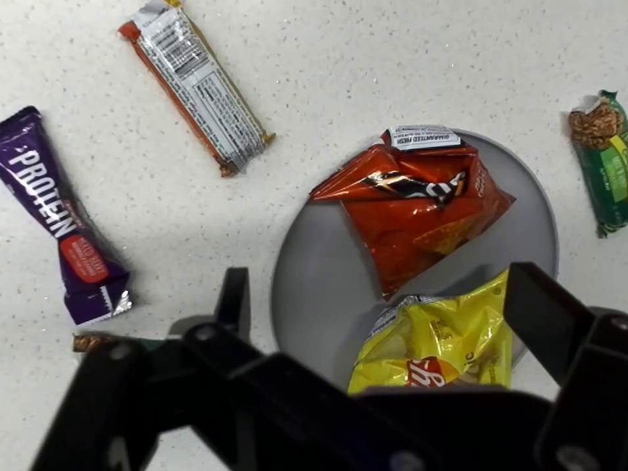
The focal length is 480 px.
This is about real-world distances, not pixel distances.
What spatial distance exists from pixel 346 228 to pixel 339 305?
0.067m

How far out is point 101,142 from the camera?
322mm

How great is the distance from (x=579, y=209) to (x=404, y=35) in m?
0.234

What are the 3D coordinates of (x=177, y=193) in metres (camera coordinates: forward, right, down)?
(0.345, -0.100, -0.031)

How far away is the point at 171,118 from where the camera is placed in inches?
13.03

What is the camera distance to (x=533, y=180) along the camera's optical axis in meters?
0.414

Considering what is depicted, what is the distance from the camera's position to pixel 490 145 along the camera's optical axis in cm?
39.4

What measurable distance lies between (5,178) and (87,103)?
7.2 centimetres

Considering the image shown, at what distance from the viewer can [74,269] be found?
1.012ft

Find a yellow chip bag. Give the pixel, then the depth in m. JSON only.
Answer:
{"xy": [441, 340], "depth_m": 0.410}

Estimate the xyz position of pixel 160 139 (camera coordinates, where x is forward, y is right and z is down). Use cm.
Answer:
(33.2, -10.9, -6.8)

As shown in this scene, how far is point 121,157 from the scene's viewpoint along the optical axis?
32.8 centimetres

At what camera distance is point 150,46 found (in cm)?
29.3

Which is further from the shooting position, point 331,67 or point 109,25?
point 331,67

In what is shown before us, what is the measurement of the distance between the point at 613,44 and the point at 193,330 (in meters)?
0.456

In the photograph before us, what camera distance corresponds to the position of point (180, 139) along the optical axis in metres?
0.336

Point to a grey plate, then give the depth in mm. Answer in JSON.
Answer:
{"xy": [309, 282], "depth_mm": 390}

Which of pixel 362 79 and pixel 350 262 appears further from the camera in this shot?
pixel 350 262

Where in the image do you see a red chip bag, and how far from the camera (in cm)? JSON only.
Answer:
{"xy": [407, 203], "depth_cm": 34.2}
